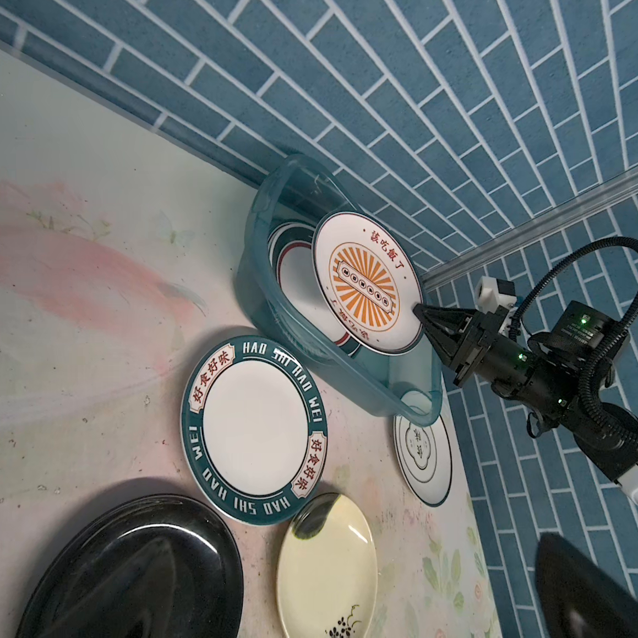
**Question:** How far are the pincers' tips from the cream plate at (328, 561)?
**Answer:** 37.0 centimetres

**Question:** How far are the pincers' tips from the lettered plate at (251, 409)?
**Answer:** 32.6 centimetres

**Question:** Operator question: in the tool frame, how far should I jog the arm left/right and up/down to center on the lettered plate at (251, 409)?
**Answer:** 10.6 centimetres left and 15.6 centimetres down

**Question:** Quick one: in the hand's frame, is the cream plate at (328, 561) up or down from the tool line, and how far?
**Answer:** 30.7 centimetres down

